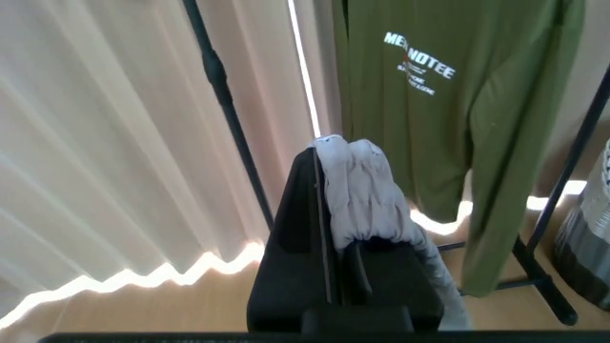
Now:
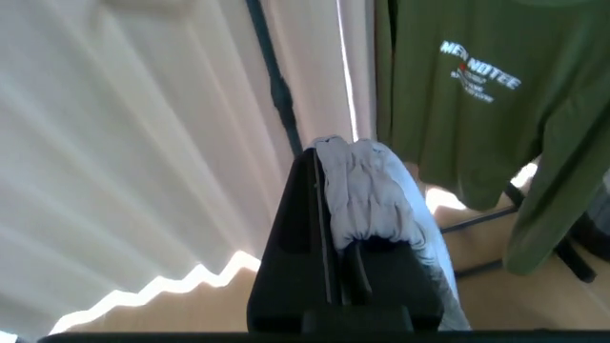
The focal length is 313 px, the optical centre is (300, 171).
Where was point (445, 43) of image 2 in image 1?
[388, 34]
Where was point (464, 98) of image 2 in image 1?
[410, 92]
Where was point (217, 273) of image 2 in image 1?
[183, 273]
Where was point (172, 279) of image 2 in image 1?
[139, 274]
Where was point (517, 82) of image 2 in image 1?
[451, 71]
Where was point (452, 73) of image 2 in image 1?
[398, 67]
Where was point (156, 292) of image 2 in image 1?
[123, 283]
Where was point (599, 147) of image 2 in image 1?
[526, 138]
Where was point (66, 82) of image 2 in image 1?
[37, 50]
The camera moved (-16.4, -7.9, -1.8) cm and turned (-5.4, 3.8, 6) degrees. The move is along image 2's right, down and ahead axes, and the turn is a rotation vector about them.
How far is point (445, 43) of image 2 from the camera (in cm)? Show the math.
Same point in image 1: (388, 34)
Lens distortion: small
With the camera's turn undone = (388, 34) rotated by (5.4, -3.8, -6) degrees = (353, -8)
Shift in x = 353 - 445 = -92 px
Pixels from centre = 353 - 300 = 53 px
Depth = (focal length · move right - pixels from centre · move ahead) / shift = (313 · (-16.4) - 53 · (-1.8)) / (-92) = (-5133.2 - (-95.4)) / (-92) = -5037.8 / (-92) = 54.8 cm
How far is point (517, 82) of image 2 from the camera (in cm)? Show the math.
Same point in image 1: (451, 71)
Lens distortion: small
With the camera's turn undone = (451, 71) rotated by (5.4, -3.8, -6) degrees = (418, 26)
Shift in x = 418 - 517 = -99 px
Pixels from centre = 418 - 300 = 118 px
Depth = (focal length · move right - pixels from centre · move ahead) / shift = (313 · (-16.4) - 118 · (-1.8)) / (-99) = (-5133.2 - (-212.4)) / (-99) = -4920.8 / (-99) = 49.7 cm
